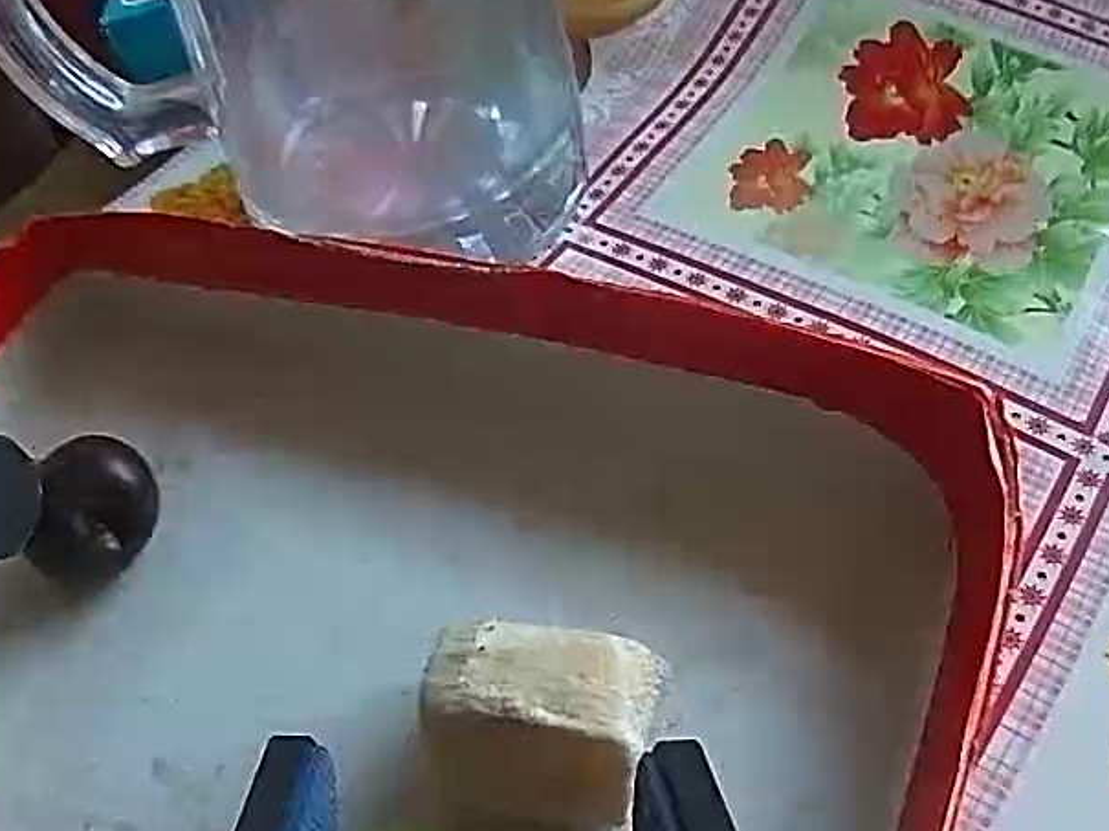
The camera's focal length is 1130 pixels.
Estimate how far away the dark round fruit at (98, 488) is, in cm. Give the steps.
Real span ≈ 2.6 cm
Opposite edges: (83, 580), (108, 437)
Span in the image = √((108 − 83)² + (580 − 437)²) = 145 px
Depth = focal length × real span / span in the image = 1130 × 2.6 / 145 = 20.3 cm
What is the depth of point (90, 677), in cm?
19.0
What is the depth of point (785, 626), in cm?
17.1
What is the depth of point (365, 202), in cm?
23.2
